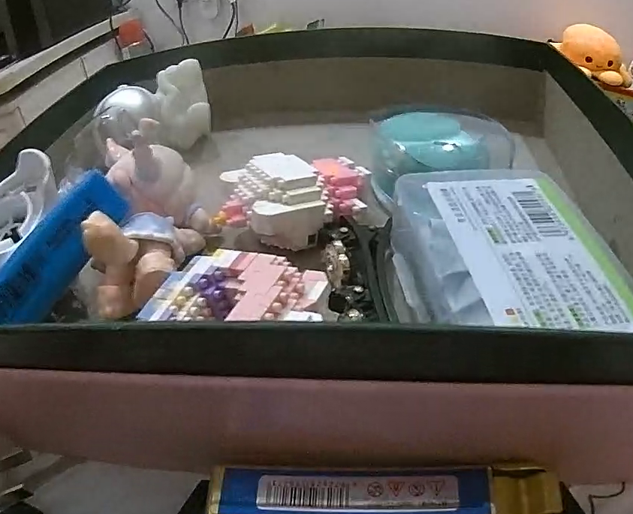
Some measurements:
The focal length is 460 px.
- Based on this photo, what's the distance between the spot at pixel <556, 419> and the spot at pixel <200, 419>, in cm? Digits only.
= 7.3
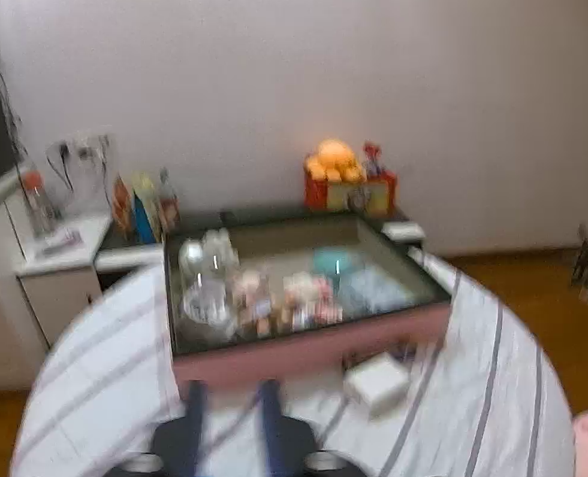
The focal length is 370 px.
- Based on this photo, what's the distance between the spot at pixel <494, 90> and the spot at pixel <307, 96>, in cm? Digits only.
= 97.6
